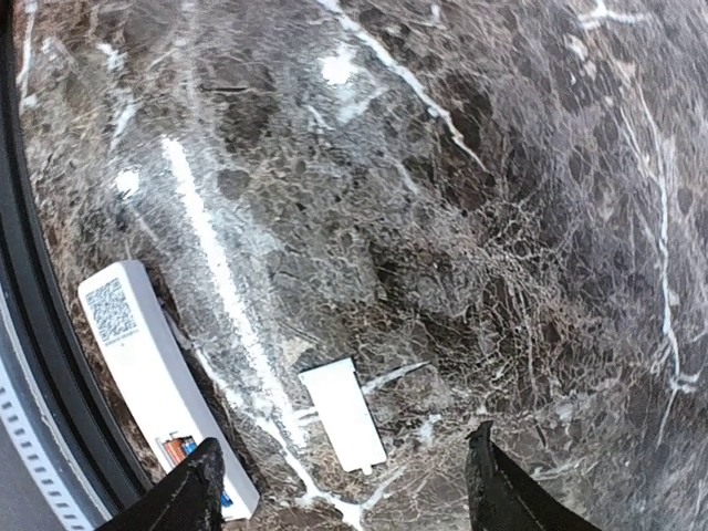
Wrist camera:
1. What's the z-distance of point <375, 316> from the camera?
around 175 mm
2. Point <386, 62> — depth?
around 166 mm
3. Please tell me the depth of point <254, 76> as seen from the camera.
around 169 mm
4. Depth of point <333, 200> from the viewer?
around 172 mm
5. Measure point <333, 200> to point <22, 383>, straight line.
around 243 mm
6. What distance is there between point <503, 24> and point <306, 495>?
around 277 mm
